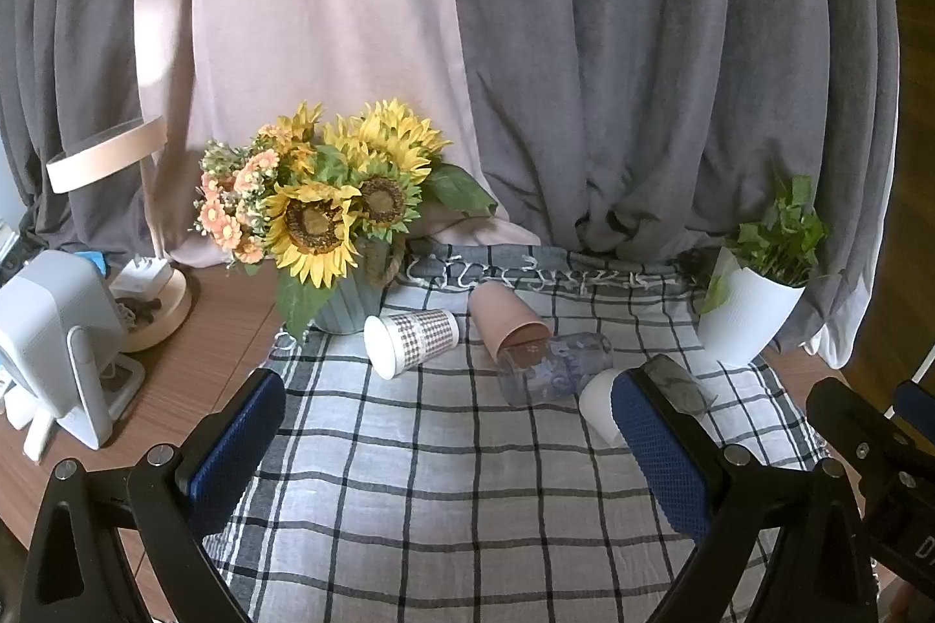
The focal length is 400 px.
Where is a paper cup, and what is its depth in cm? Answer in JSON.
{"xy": [407, 340], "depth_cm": 41.6}
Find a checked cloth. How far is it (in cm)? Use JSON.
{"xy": [411, 515], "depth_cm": 30.0}
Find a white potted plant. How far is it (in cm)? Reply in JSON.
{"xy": [763, 267], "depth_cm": 40.6}
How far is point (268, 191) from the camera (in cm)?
31.2
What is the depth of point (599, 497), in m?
0.312
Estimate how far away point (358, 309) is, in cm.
47.5
